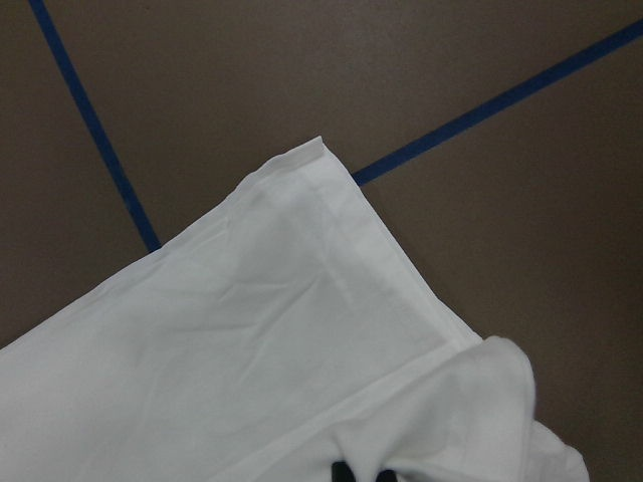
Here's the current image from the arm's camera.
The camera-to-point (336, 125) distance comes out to 0.316 metres.
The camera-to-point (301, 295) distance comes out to 0.305 metres.
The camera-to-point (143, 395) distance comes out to 0.311 metres.
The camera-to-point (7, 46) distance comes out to 0.347 metres.
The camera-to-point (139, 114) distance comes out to 0.331 metres.
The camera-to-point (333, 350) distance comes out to 0.300 metres.
